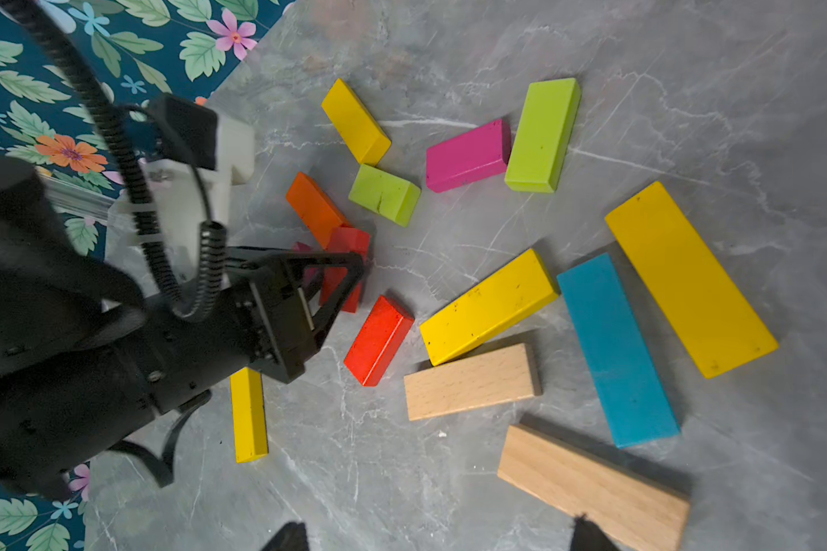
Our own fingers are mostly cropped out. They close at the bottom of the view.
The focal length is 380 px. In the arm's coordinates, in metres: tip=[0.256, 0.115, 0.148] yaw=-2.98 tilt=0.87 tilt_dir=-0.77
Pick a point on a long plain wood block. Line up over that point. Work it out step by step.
Long plain wood block: at (593, 494)
Spot straight below the gripper: (567, 476)
Offset right in the image ≈ 0.012 m
Offset up in the image ≈ -0.007 m
Image right, in the arm's axes = (cos(yaw), sin(yaw)) = (cos(-2.98), sin(-2.98)) = (-0.987, -0.161)
Image up, in the arm's axes = (-sin(yaw), cos(yaw)) = (0.161, -0.987)
Move = offset right × image right + offset up × image up = 0.012 × (-0.987, -0.161) + (-0.007) × (0.161, -0.987) = (-0.013, 0.005) m
New position = tip + move = (0.256, 0.115) + (-0.013, 0.005) = (0.243, 0.120) m
Distance to move = √((-0.013)² + 0.005²) = 0.014 m
Lined up already (within 0.02 m)? 0.014 < 0.02, so yes
